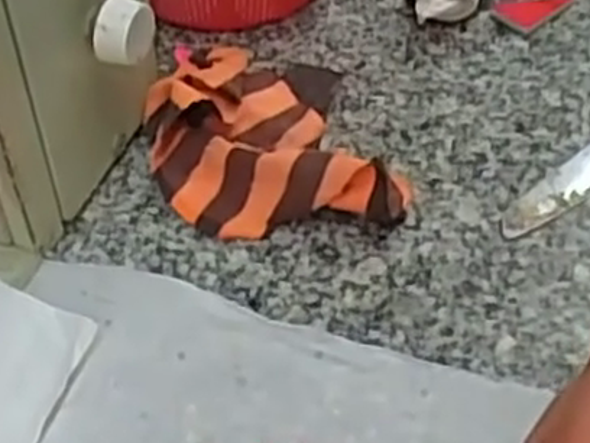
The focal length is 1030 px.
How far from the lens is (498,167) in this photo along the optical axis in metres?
0.446

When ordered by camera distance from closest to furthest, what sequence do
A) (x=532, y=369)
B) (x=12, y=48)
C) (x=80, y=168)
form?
(x=12, y=48) → (x=532, y=369) → (x=80, y=168)

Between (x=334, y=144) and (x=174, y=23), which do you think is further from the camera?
(x=174, y=23)

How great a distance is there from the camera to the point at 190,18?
1.654 ft

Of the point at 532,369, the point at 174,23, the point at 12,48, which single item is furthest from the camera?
the point at 174,23

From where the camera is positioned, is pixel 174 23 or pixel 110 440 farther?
pixel 174 23

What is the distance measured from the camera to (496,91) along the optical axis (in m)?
0.476

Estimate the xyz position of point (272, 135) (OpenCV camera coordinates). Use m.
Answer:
(-0.010, -0.038, 0.450)

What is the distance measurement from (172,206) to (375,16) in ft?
0.518

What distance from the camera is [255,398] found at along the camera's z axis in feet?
1.208

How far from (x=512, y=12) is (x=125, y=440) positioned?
0.934 feet

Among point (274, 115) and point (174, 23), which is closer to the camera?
point (274, 115)

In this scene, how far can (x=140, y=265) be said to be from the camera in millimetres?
413

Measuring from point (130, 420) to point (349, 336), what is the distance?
86 millimetres

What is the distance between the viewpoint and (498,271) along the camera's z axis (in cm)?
40.8

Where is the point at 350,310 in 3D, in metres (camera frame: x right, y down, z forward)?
(0.021, 0.034, 0.395)

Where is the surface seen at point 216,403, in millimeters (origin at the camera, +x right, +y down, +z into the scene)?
(-28, 65, 367)

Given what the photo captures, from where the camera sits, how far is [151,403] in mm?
366

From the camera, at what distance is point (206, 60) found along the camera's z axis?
1.546 feet

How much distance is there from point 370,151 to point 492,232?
68 millimetres

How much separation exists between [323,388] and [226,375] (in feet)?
0.115

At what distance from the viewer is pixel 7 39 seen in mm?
332

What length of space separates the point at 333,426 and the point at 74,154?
5.87 inches
